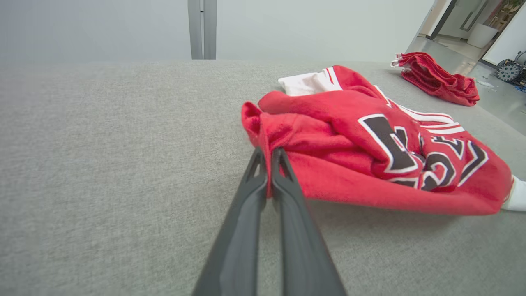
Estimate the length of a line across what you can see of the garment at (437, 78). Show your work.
True size ≈ 19.5 cm
Edge pixels: (396, 56), (476, 100)
Size in the image = sqrt((476 - 396)^2 + (100 - 56)^2) = 91 px
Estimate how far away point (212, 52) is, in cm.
64.6
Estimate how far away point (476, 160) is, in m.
0.167
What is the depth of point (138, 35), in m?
0.530
